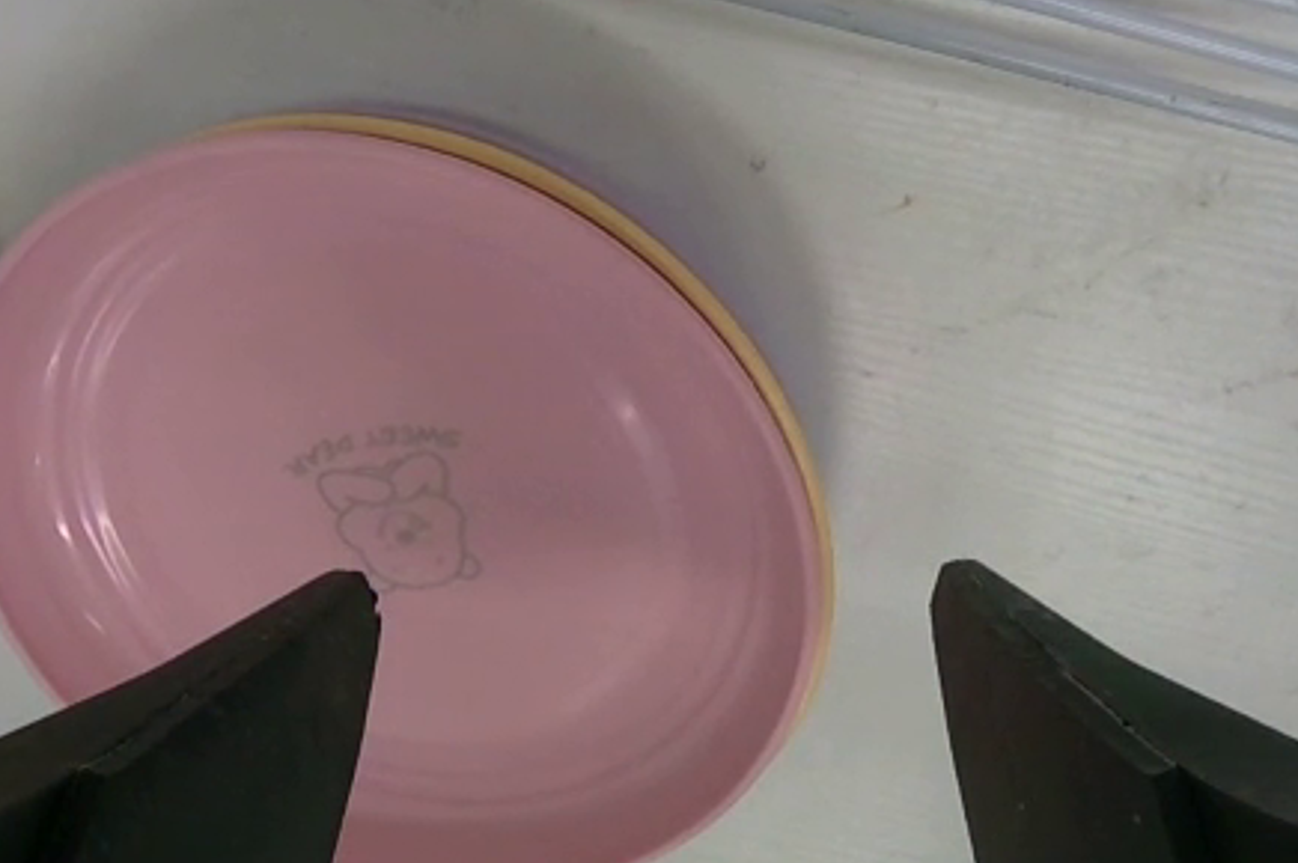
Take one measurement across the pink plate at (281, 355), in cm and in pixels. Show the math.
Actual size: about 19.1 cm
Edges: (6, 254), (775, 748)
Size in pixels = sqrt((775 - 6)^2 + (748 - 254)^2) = 914 px
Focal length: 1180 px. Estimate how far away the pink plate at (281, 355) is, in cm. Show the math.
Distance from the camera = focal length * actual size / size in pixels = 1180 * 19.1 / 914 = 24.7 cm
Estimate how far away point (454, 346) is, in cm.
24.6
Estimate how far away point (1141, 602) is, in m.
0.289
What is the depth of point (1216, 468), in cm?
27.0
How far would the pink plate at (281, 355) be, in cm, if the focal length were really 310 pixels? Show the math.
Distance from the camera = focal length * actual size / size in pixels = 310 * 19.1 / 914 = 6.5 cm
